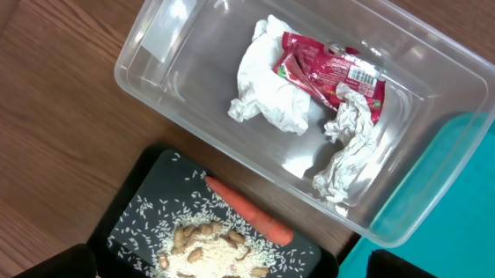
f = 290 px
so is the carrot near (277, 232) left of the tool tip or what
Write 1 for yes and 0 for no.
0
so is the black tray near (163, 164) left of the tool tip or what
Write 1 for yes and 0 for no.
1
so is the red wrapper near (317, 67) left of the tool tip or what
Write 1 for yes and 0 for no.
0
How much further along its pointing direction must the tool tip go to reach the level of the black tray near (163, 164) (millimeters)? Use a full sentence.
Projected onto the approach axis, the distance from the fingertips to the black tray near (163, 164) comes to 261 mm.
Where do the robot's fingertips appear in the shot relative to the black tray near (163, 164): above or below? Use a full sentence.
The robot's fingertips appear below the black tray near (163, 164) in the shot.
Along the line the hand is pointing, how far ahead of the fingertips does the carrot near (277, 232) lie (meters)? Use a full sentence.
Counting only the direction the gripper points, the carrot near (277, 232) is ahead of the jaw tips by 0.200 m.
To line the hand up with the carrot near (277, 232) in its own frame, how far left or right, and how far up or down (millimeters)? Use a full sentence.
The in-plane displacement from the gripper axis to the carrot near (277, 232) amounts to 55 mm to the right and 158 mm down.
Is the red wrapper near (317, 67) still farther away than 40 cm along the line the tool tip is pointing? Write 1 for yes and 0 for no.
0
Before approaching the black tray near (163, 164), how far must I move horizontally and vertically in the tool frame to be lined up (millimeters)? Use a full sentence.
The sideways and vertical offset from the gripper's axis to the black tray near (163, 164) is 89 mm to the left and 97 mm down.
